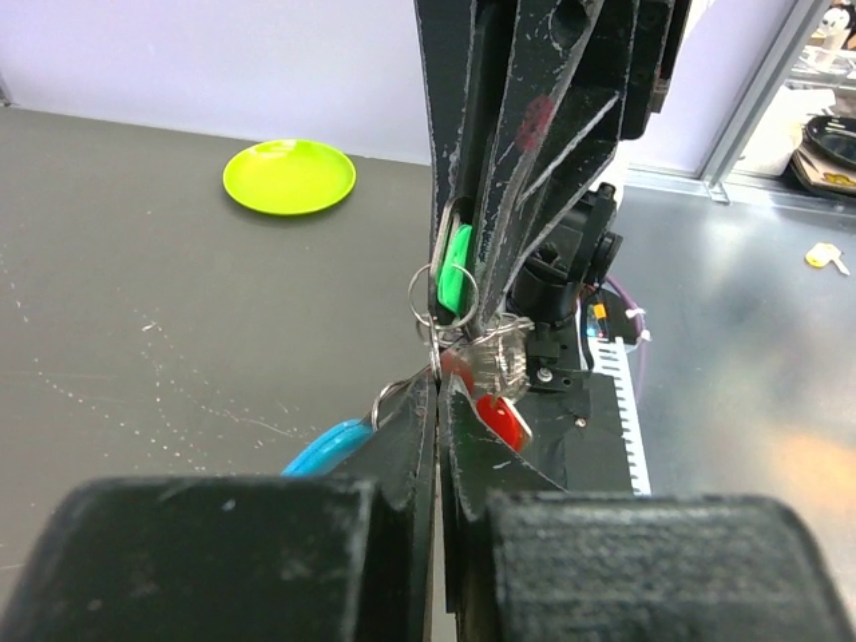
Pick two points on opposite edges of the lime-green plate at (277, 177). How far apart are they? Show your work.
True span ≈ 15.2 cm
Edges: (224, 177), (355, 177)
Apparent span = 355 - 224 = 131 px
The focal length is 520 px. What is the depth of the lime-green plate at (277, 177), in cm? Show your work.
Distance from the camera = focal length * true span / apparent span = 520 * 15.2 / 131 = 60.3 cm
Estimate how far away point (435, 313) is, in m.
0.14
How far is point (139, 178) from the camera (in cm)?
61.2
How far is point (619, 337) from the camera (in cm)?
51.8
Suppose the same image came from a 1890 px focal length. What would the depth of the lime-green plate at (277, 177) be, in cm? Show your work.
Distance from the camera = focal length * true span / apparent span = 1890 * 15.2 / 131 = 219.3 cm
